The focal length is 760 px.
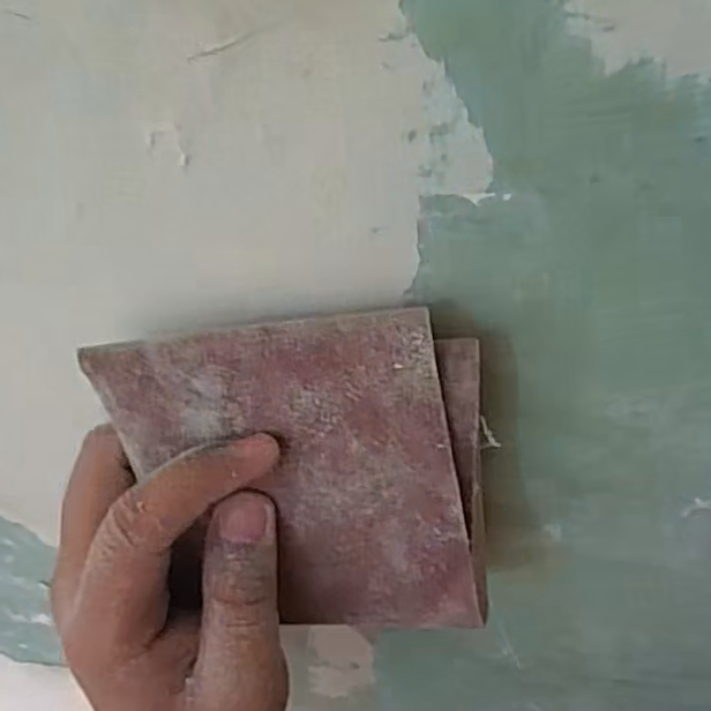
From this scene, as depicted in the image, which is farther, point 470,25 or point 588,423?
point 588,423

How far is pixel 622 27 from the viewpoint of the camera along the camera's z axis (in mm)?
161

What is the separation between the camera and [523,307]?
21.7 centimetres

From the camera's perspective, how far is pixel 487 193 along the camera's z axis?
0.193 m

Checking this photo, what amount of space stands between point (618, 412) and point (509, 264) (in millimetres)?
67

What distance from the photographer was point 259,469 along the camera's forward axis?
216 millimetres

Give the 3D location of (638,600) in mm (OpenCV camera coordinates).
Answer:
(114, 99, 306)

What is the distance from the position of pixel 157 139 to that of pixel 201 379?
0.066 m

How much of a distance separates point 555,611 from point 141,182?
23.4 centimetres

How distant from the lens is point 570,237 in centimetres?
20.1

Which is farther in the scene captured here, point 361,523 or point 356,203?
point 361,523

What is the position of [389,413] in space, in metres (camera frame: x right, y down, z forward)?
(0.010, 0.016, 0.212)

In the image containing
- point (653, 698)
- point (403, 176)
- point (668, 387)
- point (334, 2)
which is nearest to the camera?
point (334, 2)

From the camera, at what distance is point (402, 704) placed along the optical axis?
393 millimetres

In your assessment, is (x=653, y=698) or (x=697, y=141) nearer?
(x=697, y=141)

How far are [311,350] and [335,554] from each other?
0.077 meters

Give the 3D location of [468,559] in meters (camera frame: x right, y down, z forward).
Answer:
(0.035, 0.063, 0.236)

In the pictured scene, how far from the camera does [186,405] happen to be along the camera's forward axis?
22.0cm

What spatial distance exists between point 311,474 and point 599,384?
0.305ft

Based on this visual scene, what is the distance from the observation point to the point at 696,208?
19.0 cm

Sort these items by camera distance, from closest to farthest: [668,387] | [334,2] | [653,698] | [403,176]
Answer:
[334,2] < [403,176] < [668,387] < [653,698]

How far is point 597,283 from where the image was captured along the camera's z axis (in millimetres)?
210

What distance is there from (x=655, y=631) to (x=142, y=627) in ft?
0.718
